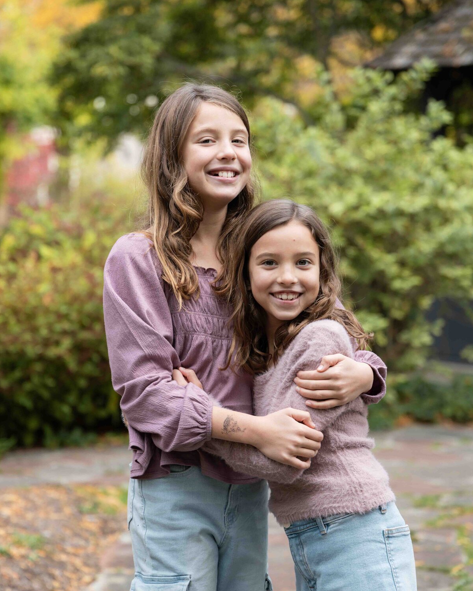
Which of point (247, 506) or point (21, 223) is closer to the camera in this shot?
point (247, 506)

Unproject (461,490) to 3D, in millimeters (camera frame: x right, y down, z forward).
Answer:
(1434, 1241, 4649)

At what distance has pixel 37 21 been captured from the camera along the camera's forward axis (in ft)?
58.4

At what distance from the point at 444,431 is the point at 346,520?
4953mm

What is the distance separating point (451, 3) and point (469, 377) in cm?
449

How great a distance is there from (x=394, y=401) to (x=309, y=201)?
6.99 feet

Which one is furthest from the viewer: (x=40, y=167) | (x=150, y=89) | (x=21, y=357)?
(x=40, y=167)

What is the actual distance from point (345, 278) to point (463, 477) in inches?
78.5

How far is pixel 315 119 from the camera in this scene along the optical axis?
9.99 metres

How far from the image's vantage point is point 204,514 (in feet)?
5.89

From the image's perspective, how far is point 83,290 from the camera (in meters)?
5.42

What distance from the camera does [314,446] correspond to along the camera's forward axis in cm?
163

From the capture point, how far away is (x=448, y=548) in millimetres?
3586

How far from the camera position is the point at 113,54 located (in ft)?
28.2

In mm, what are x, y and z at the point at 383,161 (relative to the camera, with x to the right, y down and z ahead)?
(1259, -1146, 6227)

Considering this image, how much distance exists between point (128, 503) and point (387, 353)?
17.1 feet

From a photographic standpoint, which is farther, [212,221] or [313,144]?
[313,144]

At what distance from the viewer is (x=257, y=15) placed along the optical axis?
10008 millimetres

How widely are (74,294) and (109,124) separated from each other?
16.9ft

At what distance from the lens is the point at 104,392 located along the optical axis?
5808 millimetres

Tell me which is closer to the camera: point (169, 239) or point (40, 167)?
point (169, 239)

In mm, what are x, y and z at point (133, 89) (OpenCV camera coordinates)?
(-1332, -2676, 9445)

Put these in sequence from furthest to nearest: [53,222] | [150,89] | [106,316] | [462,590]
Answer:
[150,89] > [53,222] > [462,590] > [106,316]
